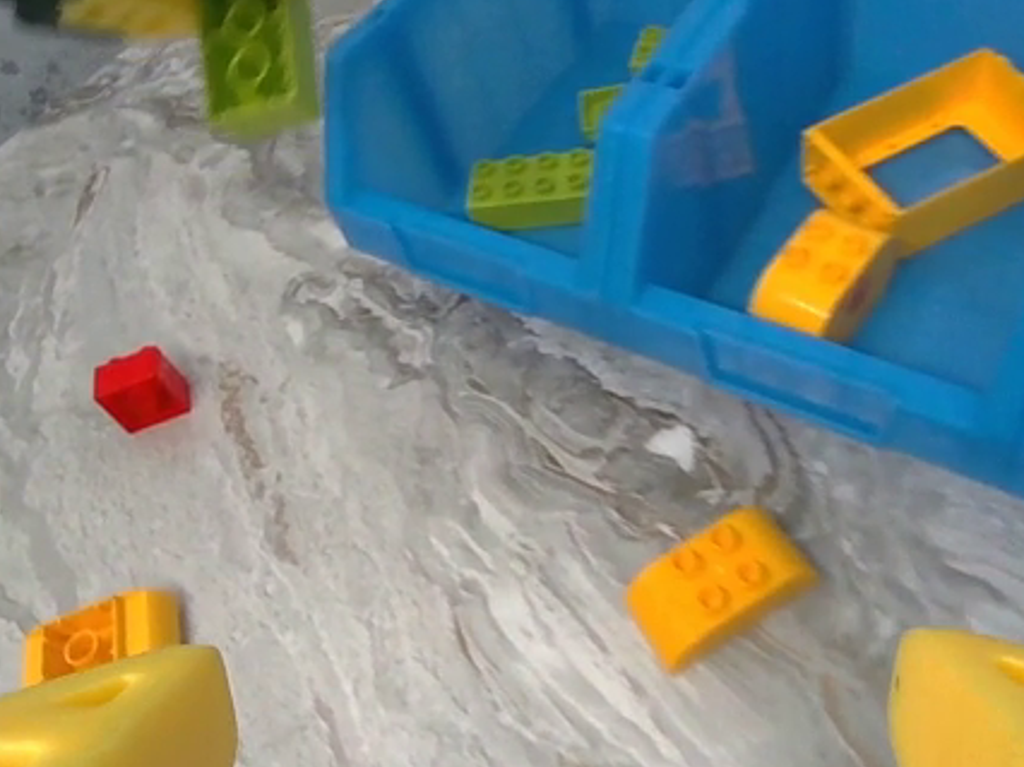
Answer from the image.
With the gripper opened to 2.7 cm, will the red cube fit between the fingers? Reply YES or NO.
NO

Find the distance between the red cube and the camera. No need to be exact.
43 cm

